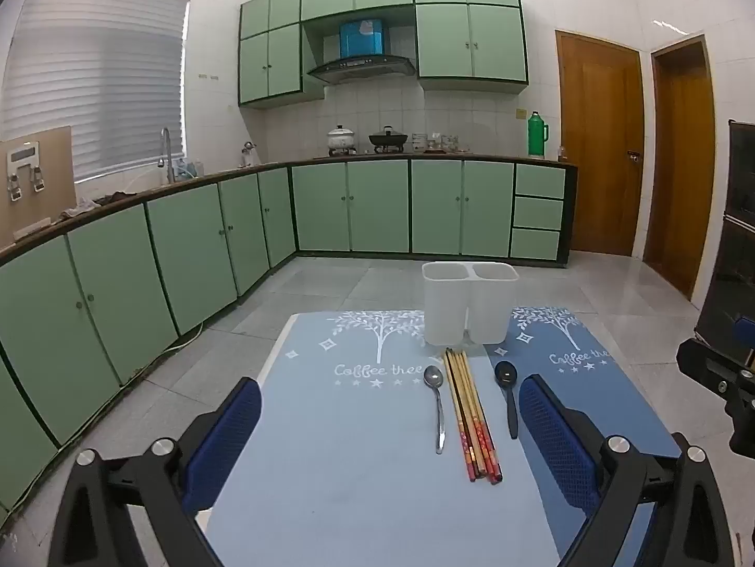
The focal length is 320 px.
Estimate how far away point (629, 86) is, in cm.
183.9
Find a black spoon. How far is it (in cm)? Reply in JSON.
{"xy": [509, 398], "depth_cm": 39.3}
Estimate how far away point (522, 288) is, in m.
1.898
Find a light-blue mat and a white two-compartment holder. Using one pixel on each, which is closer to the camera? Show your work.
Light-blue mat: pixel (338, 479), depth: about 29.7 cm
White two-compartment holder: pixel (469, 304), depth: about 50.0 cm
Comparison: 29.7 < 50.0
Closer: light-blue mat
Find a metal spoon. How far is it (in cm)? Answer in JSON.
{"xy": [437, 409], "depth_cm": 39.2}
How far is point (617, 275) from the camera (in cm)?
206.0
